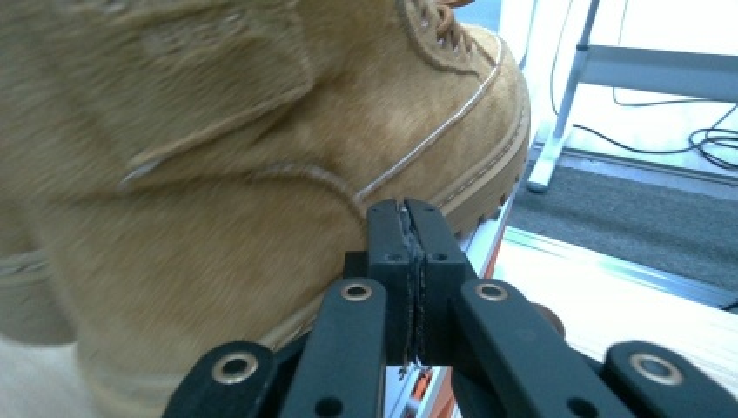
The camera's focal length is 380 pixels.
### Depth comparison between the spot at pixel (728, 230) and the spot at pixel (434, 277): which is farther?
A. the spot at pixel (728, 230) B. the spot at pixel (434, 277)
A

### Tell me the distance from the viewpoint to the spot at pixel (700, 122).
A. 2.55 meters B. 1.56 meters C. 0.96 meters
B

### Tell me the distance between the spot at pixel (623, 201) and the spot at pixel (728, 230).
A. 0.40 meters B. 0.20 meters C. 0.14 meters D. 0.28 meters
D

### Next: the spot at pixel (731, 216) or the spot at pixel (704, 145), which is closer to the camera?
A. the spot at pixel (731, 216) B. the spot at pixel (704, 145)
A

